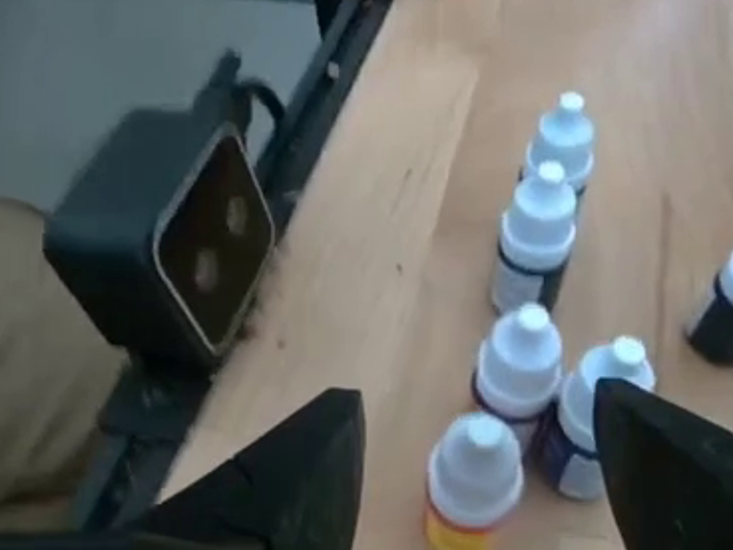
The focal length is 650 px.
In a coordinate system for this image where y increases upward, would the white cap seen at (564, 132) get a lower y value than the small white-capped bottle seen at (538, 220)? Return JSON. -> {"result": "no"}
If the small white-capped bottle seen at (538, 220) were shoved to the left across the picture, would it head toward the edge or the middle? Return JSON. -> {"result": "the middle"}
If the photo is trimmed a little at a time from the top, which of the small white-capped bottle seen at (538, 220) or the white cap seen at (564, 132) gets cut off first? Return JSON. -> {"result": "the white cap"}
